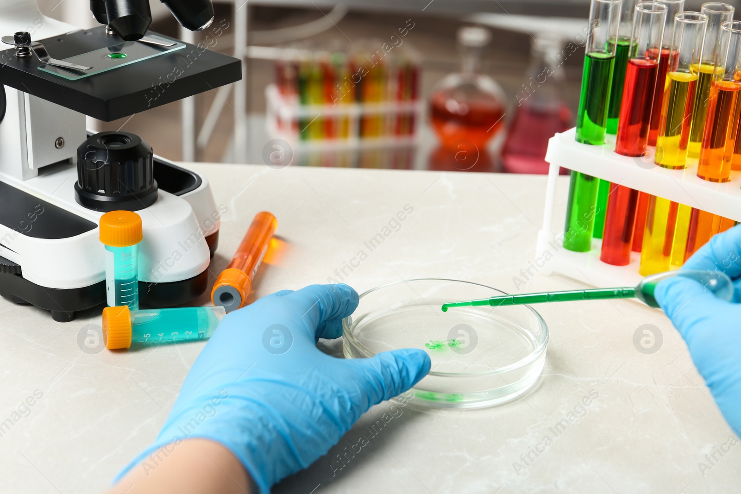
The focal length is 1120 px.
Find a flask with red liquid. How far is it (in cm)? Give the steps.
Pixel: (537, 109)
Edge pixels: (524, 171), (554, 35)
Span in pixels = √((554 - 524)² + (171 - 35)²) = 139 px
True span ≈ 15.5 cm
Distance from the camera = focal length × true span / span in pixels = 1120 × 15.5 / 139 = 124.9 cm
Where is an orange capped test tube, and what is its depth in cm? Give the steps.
Pixel: (244, 264)
Edge pixels: (222, 306), (270, 213)
Span in pixels = √((270 - 222)² + (306 - 213)²) = 105 px
True span ≈ 5.7 cm
Distance from the camera = focal length × true span / span in pixels = 1120 × 5.7 / 105 = 60.8 cm
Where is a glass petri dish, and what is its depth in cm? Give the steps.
Pixel: (452, 340)
Edge pixels: (354, 312), (543, 366)
Span in pixels = √((543 - 354)² + (366 - 312)²) = 197 px
True span ≈ 9.9 cm
Distance from the camera = focal length × true span / span in pixels = 1120 × 9.9 / 197 = 56.3 cm
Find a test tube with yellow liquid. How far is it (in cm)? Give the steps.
Pixel: (674, 140)
Edge pixels: (656, 272), (691, 12)
Span in pixels = √((691 - 656)² + (272 - 12)²) = 262 px
True span ≈ 13.6 cm
Distance from the camera = focal length × true span / span in pixels = 1120 × 13.6 / 262 = 58.1 cm
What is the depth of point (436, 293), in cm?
59.3
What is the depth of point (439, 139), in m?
1.302
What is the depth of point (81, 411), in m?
0.517
